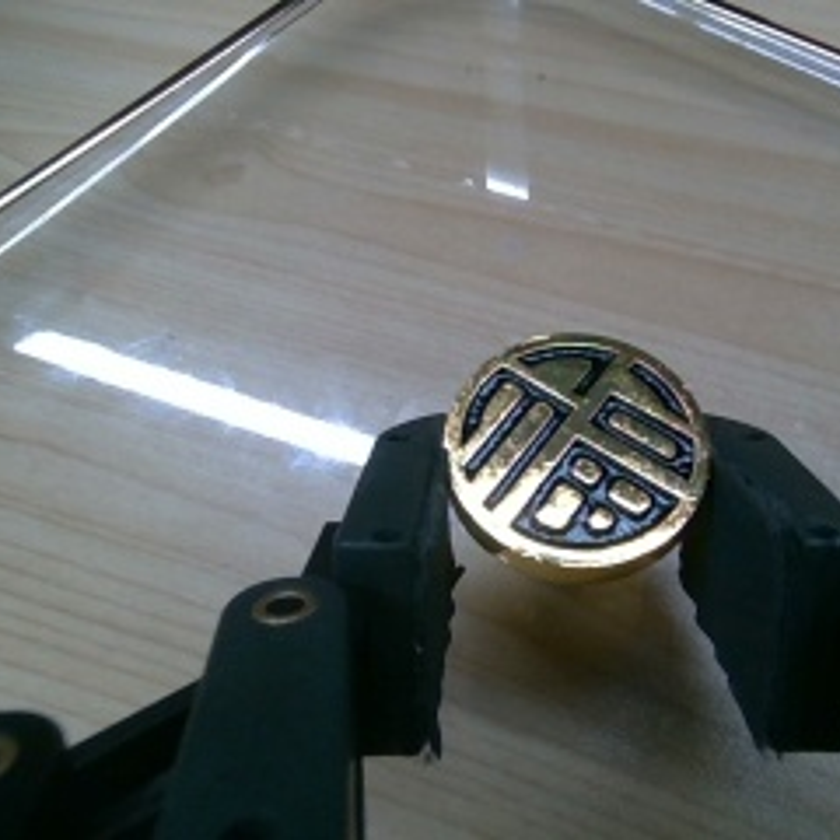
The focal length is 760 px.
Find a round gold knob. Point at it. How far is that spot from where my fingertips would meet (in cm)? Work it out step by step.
Where the fingertips would meet: pixel (562, 464), depth ≈ 11.2 cm
Round gold knob: pixel (575, 453), depth ≈ 8.6 cm
Forward = object depth - fingertip depth = 8.6 - 11.2 = -2.6 cm
Right of the fingertips ≈ -0.1 cm
Down from the fingertips ≈ -0.3 cm
Straight-line distance = sqrt(forward^2 + right^2 + down^2) = sqrt((-2.6)^2 + (-0.1)^2 + (-0.3)^2) = 2.6 cm
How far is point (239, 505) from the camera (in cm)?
12.9
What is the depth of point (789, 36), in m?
0.19
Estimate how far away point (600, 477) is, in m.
0.08
